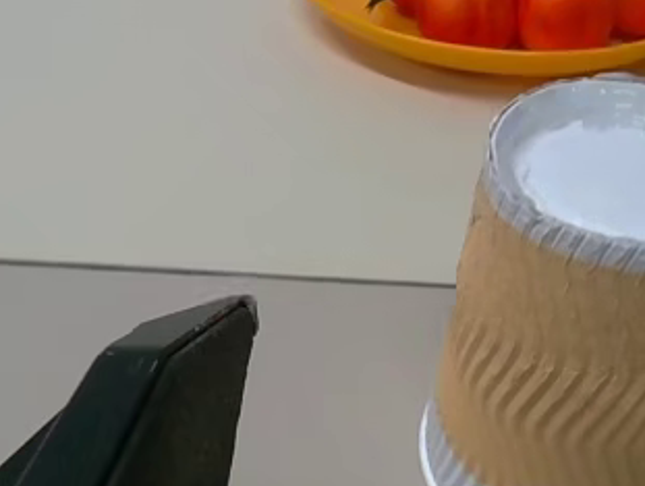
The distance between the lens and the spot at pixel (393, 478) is 18.3cm.
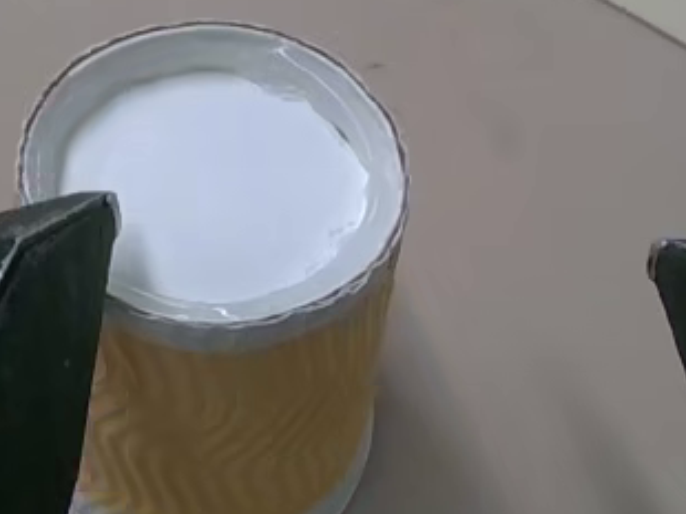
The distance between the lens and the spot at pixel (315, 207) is 12.1cm.
